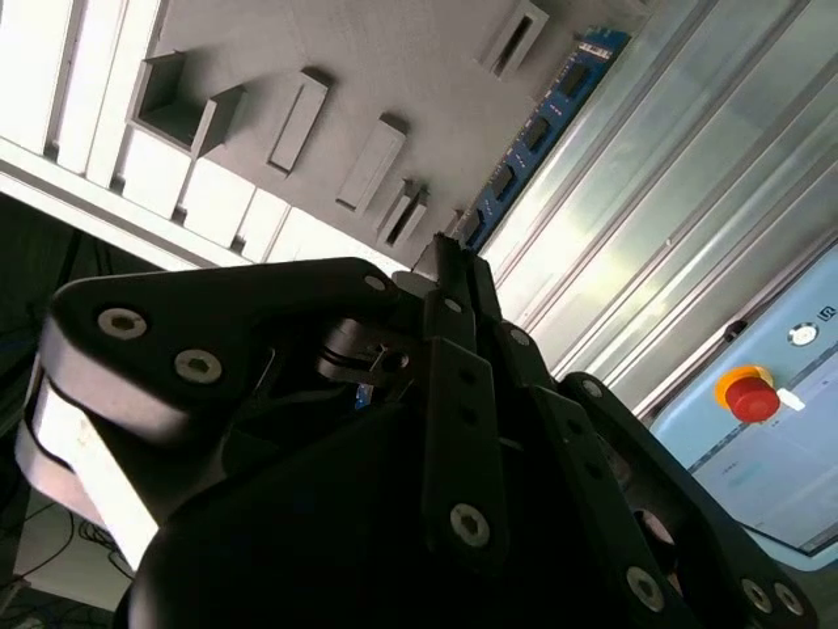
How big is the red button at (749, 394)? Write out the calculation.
Actual span ≈ 3.0 cm
Edges: (742, 379), (763, 421)
Apparent span = √((763 − 742)² + (421 − 379)²) = 47 px
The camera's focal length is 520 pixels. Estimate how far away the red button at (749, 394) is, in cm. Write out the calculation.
Depth = focal length × actual span / apparent span = 520 × 3.0 / 47 = 33.2 cm
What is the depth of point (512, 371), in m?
0.12
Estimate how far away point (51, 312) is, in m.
0.07
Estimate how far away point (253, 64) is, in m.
0.28
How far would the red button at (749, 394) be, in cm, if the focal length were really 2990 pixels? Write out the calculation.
Depth = focal length × actual span / apparent span = 2990 × 3.0 / 47 = 190.9 cm
